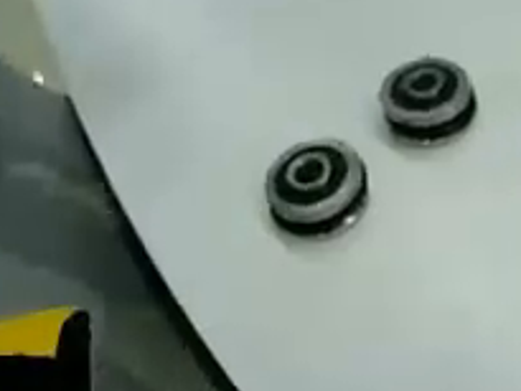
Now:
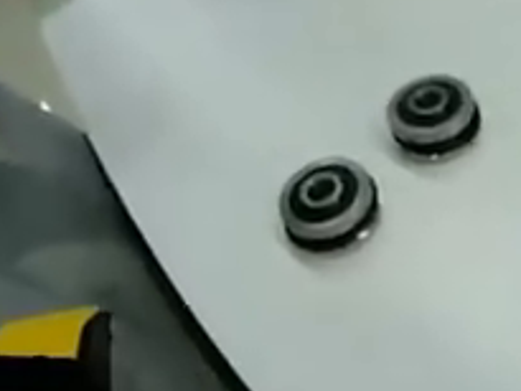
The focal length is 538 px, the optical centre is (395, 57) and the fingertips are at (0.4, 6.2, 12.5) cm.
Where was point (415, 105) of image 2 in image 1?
[409, 88]
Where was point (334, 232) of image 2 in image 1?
[320, 216]
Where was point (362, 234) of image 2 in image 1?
[349, 219]
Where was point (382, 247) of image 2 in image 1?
[370, 232]
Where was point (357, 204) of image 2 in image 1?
[345, 187]
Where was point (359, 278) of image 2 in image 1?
[346, 262]
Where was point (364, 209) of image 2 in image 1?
[353, 193]
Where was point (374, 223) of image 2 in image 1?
[362, 207]
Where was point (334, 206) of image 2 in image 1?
[321, 189]
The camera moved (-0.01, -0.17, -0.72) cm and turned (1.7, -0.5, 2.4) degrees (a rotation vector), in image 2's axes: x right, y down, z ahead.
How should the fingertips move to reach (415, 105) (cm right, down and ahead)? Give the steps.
In image 1: (409, 88)
Lens distortion: small
Without the rotation = (409, 88) rotated by (-1.7, 0.5, -2.4) degrees = (415, 103)
Shift in y = 103 - 105 = -2 px, too small to triangulate
Depth by eye ~ 24.9 cm
Right of the camera = (x - centre x) * depth / focal length = (415 - 395) * 24.9 / 538 = 0.9 cm
Down from the camera = (y - centre y) * depth / focal length = (105 - 57) * 24.9 / 538 = 2.2 cm
Offset = (right, down, depth) - fingertips = (0.9, 2.2, 24.9) - (0.4, 6.2, 12.5) = (0.5, -4.0, 12.4) cm
Is that point where the fingertips would close? no
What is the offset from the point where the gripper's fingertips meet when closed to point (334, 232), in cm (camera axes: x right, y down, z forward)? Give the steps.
In image 1: (320, 216)
Lens distortion: small
Without the rotation = (320, 216) rotated by (-1.7, 0.5, -2.4) degrees = (331, 236)
Shift in y = 236 - 232 = 4 px, too small to triangulate
Depth by eye ~ 20.7 cm
Right of the camera ~ -2.5 cm
Down from the camera ~ 7.0 cm
Offset = (right, down, depth) - fingertips = (-2.5, 7.0, 20.7) - (0.4, 6.2, 12.5) = (-2.9, 0.8, 8.2) cm
Is that point where the fingertips would close? no
